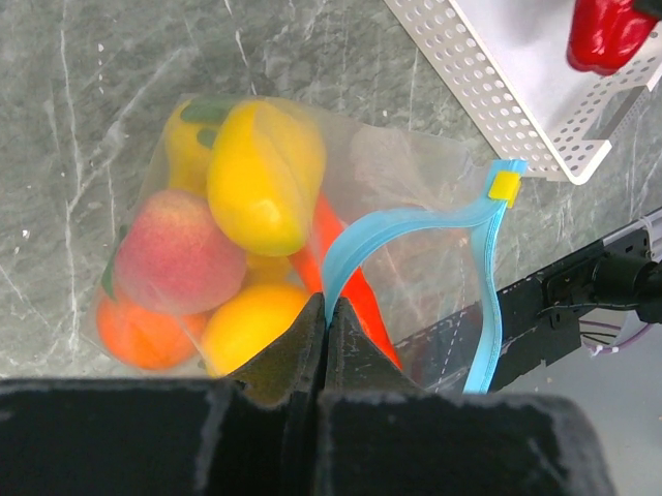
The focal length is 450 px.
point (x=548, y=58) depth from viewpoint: 490 mm
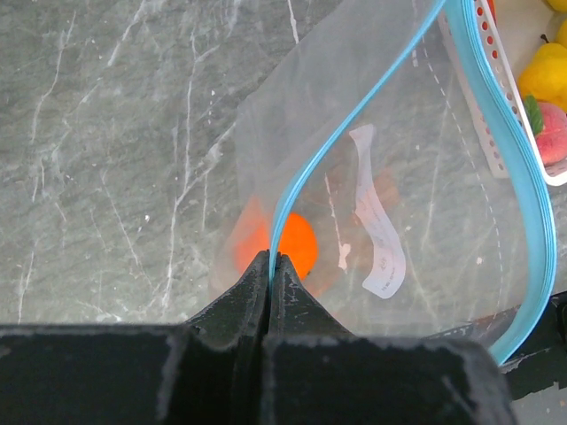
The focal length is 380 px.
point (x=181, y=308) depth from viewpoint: 398 mm
